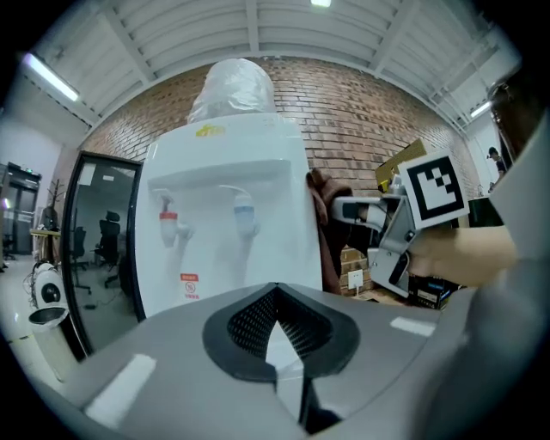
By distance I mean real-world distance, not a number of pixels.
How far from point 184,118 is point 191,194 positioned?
949mm

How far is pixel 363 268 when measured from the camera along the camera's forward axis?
0.565m

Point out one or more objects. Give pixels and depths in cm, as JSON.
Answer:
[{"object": "red tap", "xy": [169, 226], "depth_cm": 14.2}]

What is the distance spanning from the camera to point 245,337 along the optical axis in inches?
2.49

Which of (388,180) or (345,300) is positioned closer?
(345,300)

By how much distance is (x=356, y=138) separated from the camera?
662 mm

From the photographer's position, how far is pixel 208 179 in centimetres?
19.6

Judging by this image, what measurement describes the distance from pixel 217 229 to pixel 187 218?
2.30 inches

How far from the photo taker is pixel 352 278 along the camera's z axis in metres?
0.553

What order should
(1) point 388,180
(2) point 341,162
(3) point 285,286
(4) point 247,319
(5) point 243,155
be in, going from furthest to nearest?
(2) point 341,162 → (1) point 388,180 → (5) point 243,155 → (3) point 285,286 → (4) point 247,319

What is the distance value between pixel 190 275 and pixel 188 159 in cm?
18.4

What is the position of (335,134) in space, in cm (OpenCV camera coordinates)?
(37.6, -51.6, 66.0)

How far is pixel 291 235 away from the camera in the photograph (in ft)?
0.620

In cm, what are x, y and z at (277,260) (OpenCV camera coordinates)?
(0.5, 6.1, 18.6)

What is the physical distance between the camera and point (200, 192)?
198 millimetres

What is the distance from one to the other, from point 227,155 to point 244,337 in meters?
0.205

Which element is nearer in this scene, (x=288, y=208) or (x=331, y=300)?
(x=331, y=300)

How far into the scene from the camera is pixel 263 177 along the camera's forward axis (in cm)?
20.1
